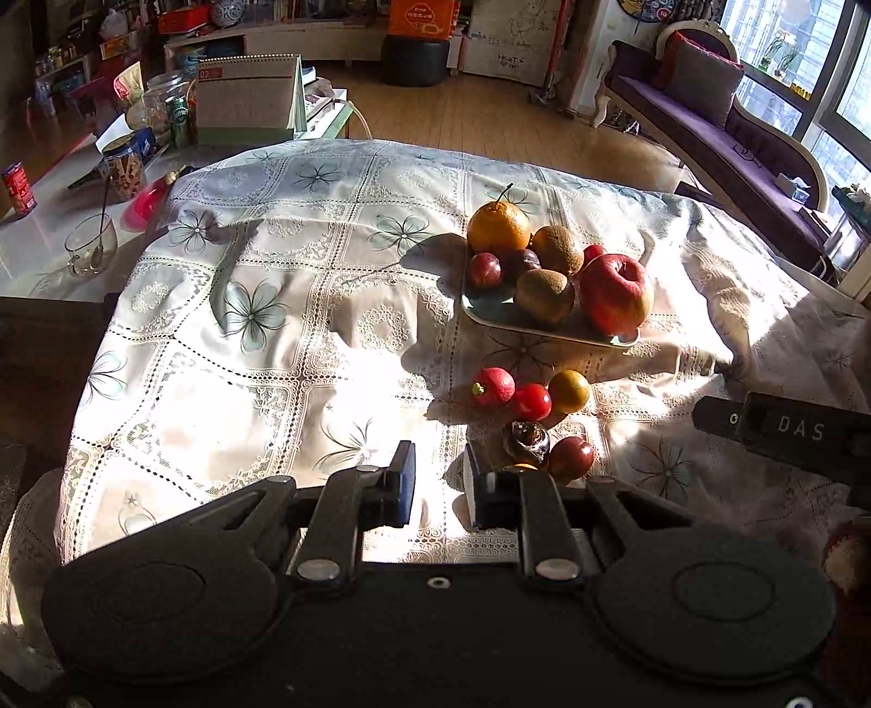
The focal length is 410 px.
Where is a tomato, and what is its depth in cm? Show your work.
Pixel: (531, 402)
Opposite edges: (513, 405), (551, 400)
Size in the image = √((551 - 513)² + (405 - 400)²) = 38 px
Physical size ≈ 3.3 cm
Depth = focal length · physical size / size in the image = 410 · 3.3 / 38 = 35.6 cm
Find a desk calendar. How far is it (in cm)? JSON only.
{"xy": [248, 101], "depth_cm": 65.5}
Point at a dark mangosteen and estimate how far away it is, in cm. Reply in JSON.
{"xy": [525, 438], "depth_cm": 30.9}
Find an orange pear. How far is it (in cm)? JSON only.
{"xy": [498, 227], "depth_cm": 39.5}
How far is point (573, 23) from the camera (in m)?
1.836
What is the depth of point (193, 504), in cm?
23.5
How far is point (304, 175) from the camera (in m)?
0.508
